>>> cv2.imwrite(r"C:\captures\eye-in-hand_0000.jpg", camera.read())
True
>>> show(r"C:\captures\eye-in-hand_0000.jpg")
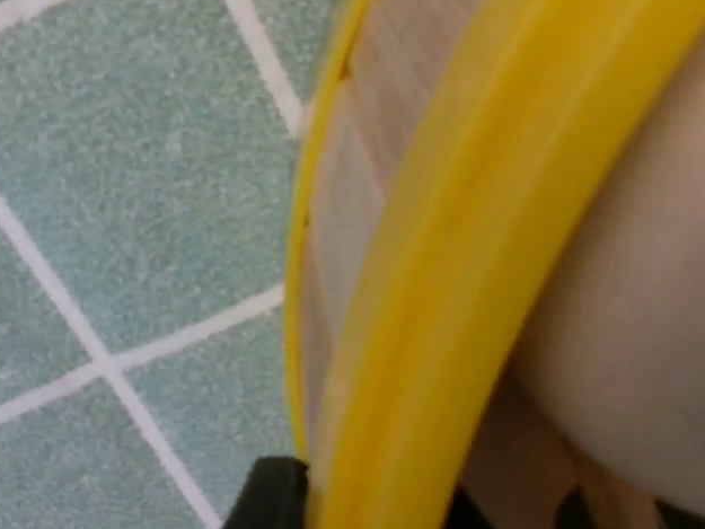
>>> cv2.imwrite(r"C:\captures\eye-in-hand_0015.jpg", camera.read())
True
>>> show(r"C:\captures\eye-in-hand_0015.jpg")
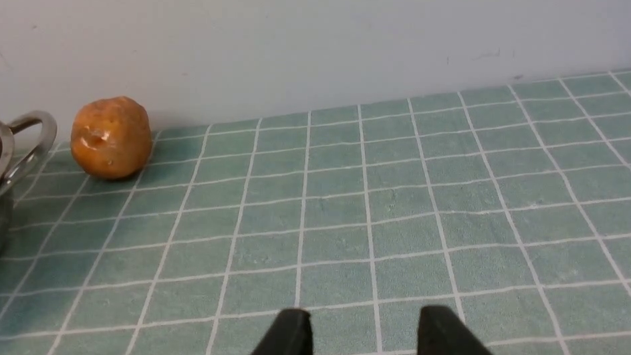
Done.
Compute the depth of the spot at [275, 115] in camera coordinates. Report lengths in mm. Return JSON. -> {"estimate_mm": 602}
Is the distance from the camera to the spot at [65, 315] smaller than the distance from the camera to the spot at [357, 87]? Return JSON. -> {"estimate": true}
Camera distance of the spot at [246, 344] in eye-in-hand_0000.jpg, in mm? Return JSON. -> {"estimate_mm": 141}
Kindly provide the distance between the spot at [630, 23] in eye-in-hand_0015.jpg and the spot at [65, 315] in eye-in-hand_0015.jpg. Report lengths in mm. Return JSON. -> {"estimate_mm": 518}
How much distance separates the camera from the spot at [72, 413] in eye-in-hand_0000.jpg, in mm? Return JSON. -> {"estimate_mm": 144}
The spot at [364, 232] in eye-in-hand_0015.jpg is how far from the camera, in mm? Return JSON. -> {"estimate_mm": 417}
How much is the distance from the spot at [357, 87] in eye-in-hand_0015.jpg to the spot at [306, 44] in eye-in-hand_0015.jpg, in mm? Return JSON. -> {"estimate_mm": 64}
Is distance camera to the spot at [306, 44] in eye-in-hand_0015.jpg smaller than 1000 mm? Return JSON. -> {"estimate": true}
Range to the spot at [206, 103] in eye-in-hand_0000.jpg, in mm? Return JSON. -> {"estimate_mm": 124}
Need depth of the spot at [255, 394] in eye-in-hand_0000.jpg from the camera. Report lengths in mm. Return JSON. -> {"estimate_mm": 145}
